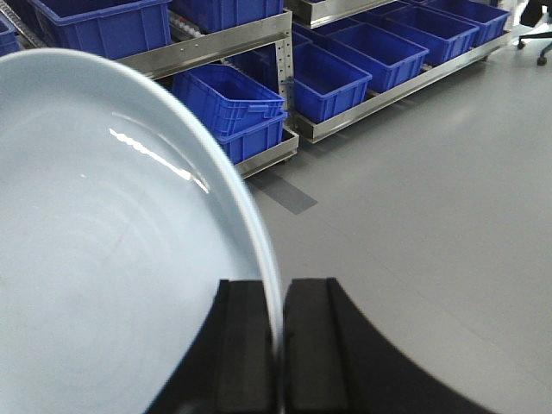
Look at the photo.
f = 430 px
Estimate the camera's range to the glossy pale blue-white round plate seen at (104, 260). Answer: 0.16 m
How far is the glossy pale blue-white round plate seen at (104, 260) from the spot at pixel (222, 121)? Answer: 1.34 m
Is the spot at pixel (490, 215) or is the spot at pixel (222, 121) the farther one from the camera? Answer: the spot at pixel (490, 215)
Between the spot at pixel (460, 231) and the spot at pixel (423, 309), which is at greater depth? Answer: the spot at pixel (460, 231)
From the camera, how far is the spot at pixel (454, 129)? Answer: 2.27 m
